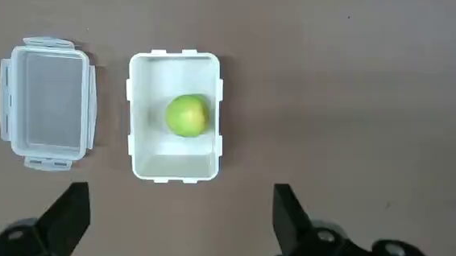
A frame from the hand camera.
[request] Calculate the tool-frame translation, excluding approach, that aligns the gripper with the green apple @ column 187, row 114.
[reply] Left: 2.0cm / down: 4.9cm
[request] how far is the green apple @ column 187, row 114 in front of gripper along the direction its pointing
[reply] About 40.0cm
